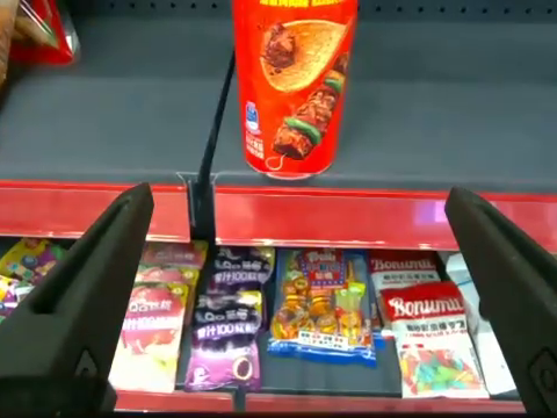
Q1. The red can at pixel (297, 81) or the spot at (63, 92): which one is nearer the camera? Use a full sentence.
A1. Between the red can at pixel (297, 81) and the spot at (63, 92), the one that comes first in depth is the red can at pixel (297, 81).

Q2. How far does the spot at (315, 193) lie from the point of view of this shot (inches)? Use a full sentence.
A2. Measured from the camera, the spot at (315, 193) is 9.8 inches away.

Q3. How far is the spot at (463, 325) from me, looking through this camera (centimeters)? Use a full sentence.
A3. The camera sees the spot at (463, 325) at a depth of 57.2 centimeters.

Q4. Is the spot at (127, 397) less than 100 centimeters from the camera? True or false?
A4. True

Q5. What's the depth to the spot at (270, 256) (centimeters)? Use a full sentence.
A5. The camera is separated from the spot at (270, 256) by 67.4 centimeters.

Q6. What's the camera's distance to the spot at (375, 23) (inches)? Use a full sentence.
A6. The depth of the spot at (375, 23) is 17.7 inches.

